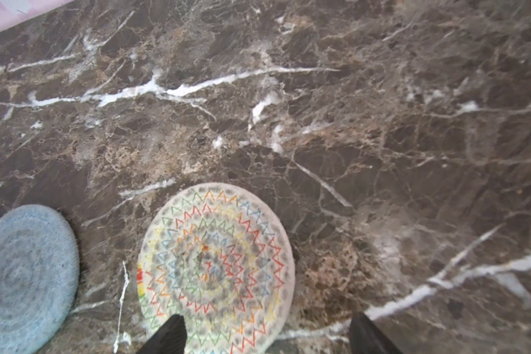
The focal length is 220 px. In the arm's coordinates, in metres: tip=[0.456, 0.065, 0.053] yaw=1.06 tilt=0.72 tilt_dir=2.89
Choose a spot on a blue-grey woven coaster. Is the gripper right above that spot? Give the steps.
Blue-grey woven coaster: pixel (19, 280)
Where the gripper would land: (276, 306)
Offset right in the image: about -0.194 m
Offset up in the image: about 0.009 m
Image right, in the arm's axes = (cos(yaw), sin(yaw)) = (cos(1.06), sin(1.06)) = (0.489, 0.872)
Image up, in the arm's axes = (-sin(yaw), cos(yaw)) = (-0.872, 0.489)
Move = offset right * image right + offset up * image up = -0.194 * (0.489, 0.872) + 0.009 * (-0.872, 0.489) = (-0.103, -0.165) m
New position = tip + move = (0.456, 0.065) + (-0.103, -0.165) = (0.353, -0.100) m
Distance to move = sqrt((-0.103)^2 + (-0.165)^2) = 0.195 m
Lined up (within 0.02 m)? 0.195 >= 0.02, so no
